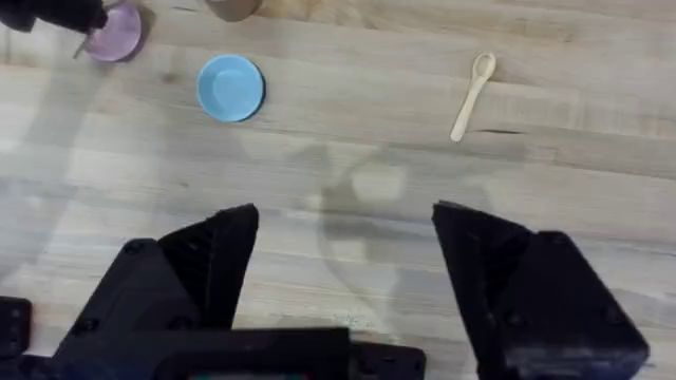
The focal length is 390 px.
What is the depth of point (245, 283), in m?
0.479
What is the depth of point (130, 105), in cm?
47.0
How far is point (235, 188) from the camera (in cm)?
47.3
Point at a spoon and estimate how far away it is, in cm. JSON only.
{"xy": [472, 95], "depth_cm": 45.8}
